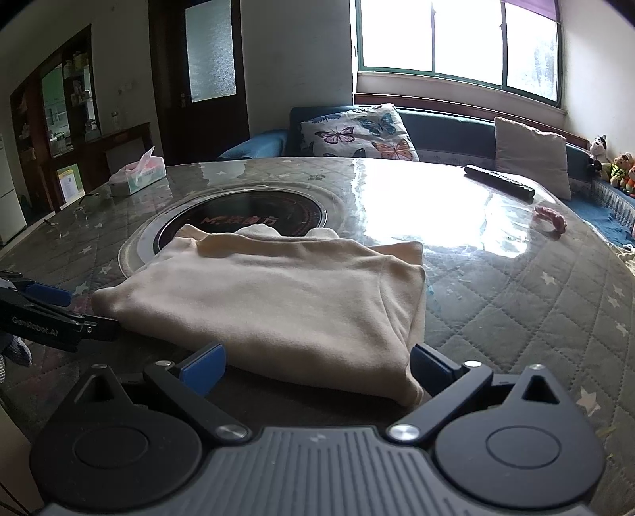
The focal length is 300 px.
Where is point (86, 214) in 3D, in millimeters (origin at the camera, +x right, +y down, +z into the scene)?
(-491, -129, 471)

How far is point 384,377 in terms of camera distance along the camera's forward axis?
0.488 feet

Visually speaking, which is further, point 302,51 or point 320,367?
point 302,51

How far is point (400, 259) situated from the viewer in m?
0.26

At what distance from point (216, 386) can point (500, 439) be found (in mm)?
170

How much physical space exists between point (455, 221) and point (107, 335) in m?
0.40

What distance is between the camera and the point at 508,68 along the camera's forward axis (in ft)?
5.83

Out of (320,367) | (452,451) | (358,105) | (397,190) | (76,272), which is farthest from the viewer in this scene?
(358,105)

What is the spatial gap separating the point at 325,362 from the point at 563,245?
38.1 centimetres

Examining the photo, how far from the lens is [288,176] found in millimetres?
522

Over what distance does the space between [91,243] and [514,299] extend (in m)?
0.55

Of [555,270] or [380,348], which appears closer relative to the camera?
[380,348]

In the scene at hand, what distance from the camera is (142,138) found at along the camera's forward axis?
204.7 centimetres

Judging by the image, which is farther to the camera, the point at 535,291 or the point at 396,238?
the point at 396,238

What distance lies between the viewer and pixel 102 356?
18.9 centimetres

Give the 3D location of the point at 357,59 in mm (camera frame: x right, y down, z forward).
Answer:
(347, -1915, 2091)

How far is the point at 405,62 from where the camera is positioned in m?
2.03

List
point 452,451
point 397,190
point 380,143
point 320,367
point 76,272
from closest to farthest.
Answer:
1. point 452,451
2. point 320,367
3. point 76,272
4. point 397,190
5. point 380,143

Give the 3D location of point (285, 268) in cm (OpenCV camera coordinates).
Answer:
(-2.7, -0.6, 24.8)

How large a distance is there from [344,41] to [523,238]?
6.303 feet

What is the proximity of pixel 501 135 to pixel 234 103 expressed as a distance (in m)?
1.96

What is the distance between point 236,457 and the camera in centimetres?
4.8

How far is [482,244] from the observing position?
1.012 ft
